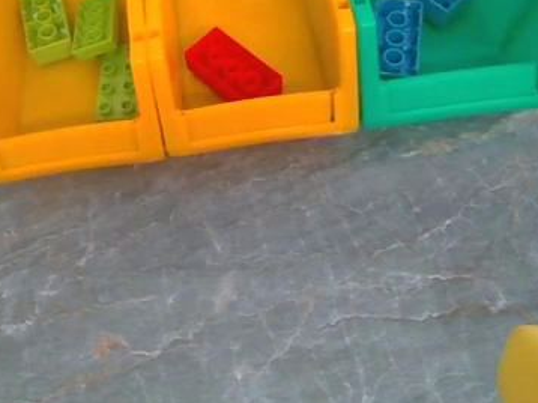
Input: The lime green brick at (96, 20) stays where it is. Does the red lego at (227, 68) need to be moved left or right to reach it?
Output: left
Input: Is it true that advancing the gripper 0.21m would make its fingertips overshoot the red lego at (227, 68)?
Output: no
